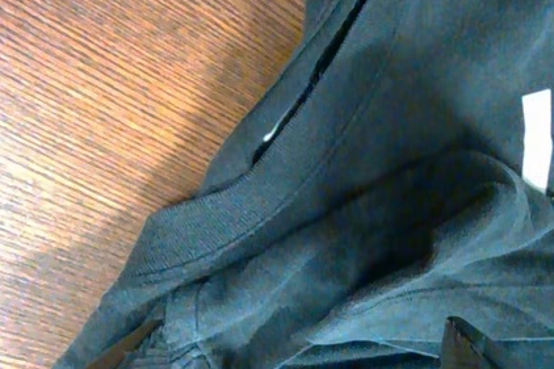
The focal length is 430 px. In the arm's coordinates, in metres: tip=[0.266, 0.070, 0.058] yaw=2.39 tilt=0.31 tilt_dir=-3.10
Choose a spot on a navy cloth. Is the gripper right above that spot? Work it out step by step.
Navy cloth: pixel (466, 171)
Where the gripper would land: (269, 246)
Gap right in the picture ≈ 0.076 m
Gap up in the picture ≈ 0.026 m
Picture right, in the arm's axes = (cos(yaw), sin(yaw)) = (cos(2.39), sin(2.39)) = (-0.731, 0.683)
Picture up, in the arm's axes = (-sin(yaw), cos(yaw)) = (-0.683, -0.731)
Move = gap right × picture right + gap up × picture up = 0.076 × (-0.731, 0.683) + 0.026 × (-0.683, -0.731) = (-0.073, 0.033) m
Target = tip + move = (0.266, 0.070) + (-0.073, 0.033) = (0.193, 0.103) m
Length of the move = √((-0.073)² + 0.033²) = 0.080 m
Lined up (within 0.02 m)? 0.080 ≥ 0.02, so no
